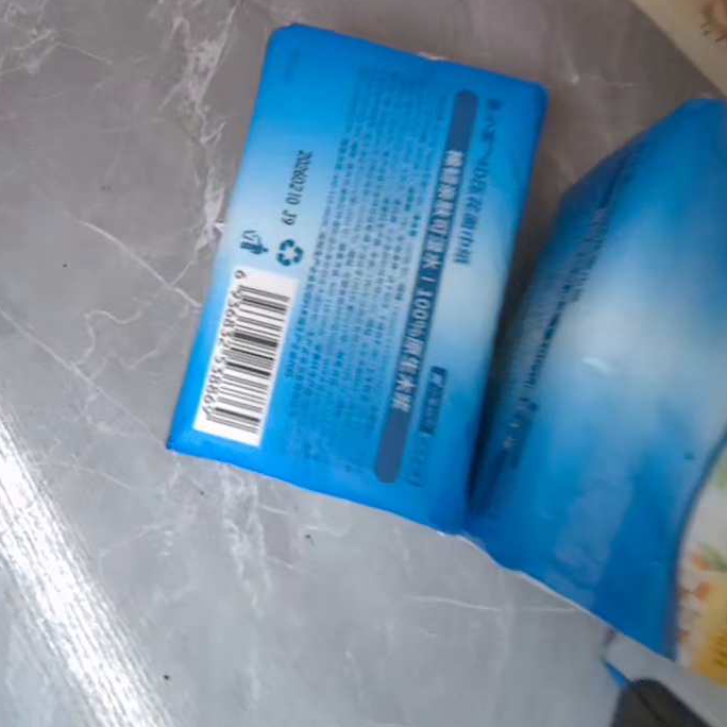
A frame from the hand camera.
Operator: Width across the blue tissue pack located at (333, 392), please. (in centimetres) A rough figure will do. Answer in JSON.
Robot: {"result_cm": 8}
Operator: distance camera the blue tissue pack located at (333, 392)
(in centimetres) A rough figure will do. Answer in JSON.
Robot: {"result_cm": 20}
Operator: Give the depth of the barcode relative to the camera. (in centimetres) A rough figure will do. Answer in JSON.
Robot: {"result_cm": 20}
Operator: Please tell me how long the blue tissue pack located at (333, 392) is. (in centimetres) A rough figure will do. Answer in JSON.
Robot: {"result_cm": 13}
